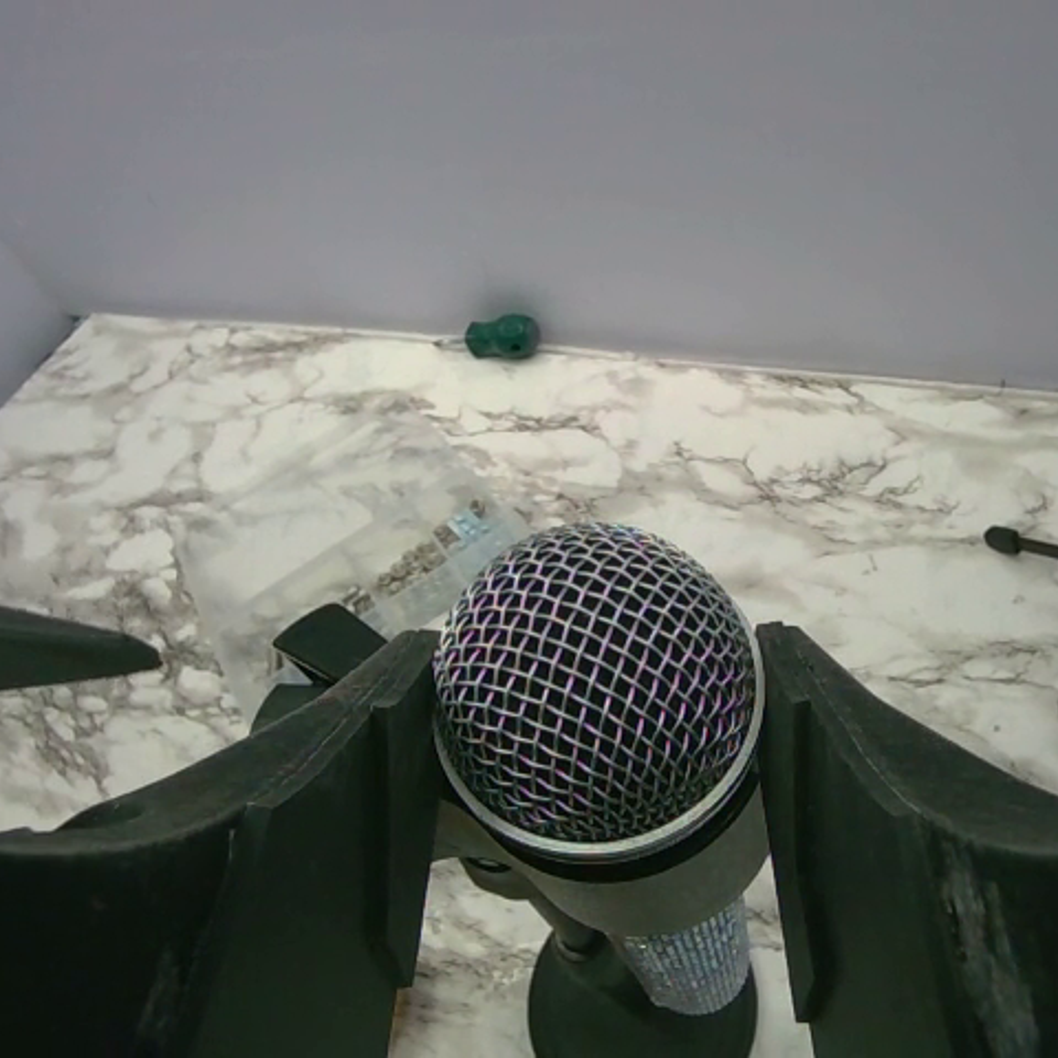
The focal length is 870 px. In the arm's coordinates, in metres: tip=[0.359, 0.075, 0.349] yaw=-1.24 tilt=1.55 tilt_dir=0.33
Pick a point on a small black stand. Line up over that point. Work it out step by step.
Small black stand: pixel (587, 1008)
Spot straight below the gripper: (605, 648)
Offset right in the picture ~ -0.077 m
Offset up in the picture ~ 0.002 m
Picture right, in the arm's axes = (cos(yaw), sin(yaw)) = (cos(-1.24), sin(-1.24)) = (0.325, -0.946)
Picture up, in the arm's axes = (-sin(yaw), cos(yaw)) = (0.946, 0.325)
Move = offset right * picture right + offset up * picture up = -0.077 * (0.325, -0.946) + 0.002 * (0.946, 0.325) = (-0.023, 0.073) m
New position = tip + move = (0.359, 0.075) + (-0.023, 0.073) = (0.336, 0.148) m
Length of the move = sqrt((-0.023)**2 + 0.073**2) = 0.077 m
Lined up to begin with (within 0.02 m)? 0.077 >= 0.02, so no
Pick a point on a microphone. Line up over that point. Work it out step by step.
Microphone: pixel (598, 666)
Spot straight below the gripper: (605, 648)
Offset right in the picture ~ 0.006 m
Offset up in the picture ~ -0.021 m
Picture right, in the arm's axes = (cos(yaw), sin(yaw)) = (cos(-1.24), sin(-1.24)) = (0.325, -0.946)
Picture up, in the arm's axes = (-sin(yaw), cos(yaw)) = (0.946, 0.325)
Move = offset right * picture right + offset up * picture up = 0.006 * (0.325, -0.946) + (-0.021) * (0.946, 0.325) = (-0.018, -0.013) m
New position = tip + move = (0.359, 0.075) + (-0.018, -0.013) = (0.341, 0.062) m
Length of the move = sqrt((-0.018)**2 + (-0.013)**2) = 0.022 m
Lined up to begin with (within 0.02 m)? 0.022 >= 0.02, so no
